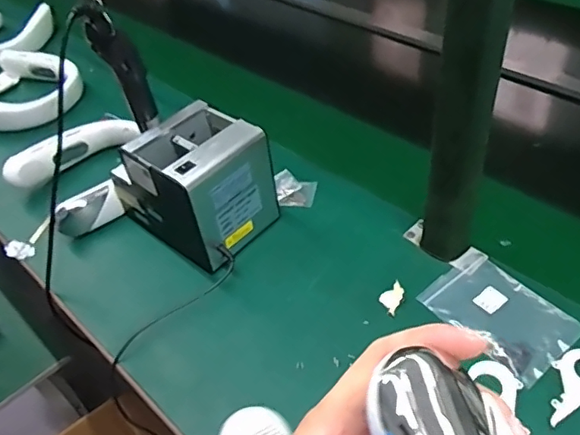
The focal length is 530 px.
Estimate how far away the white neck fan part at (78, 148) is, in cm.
81.9
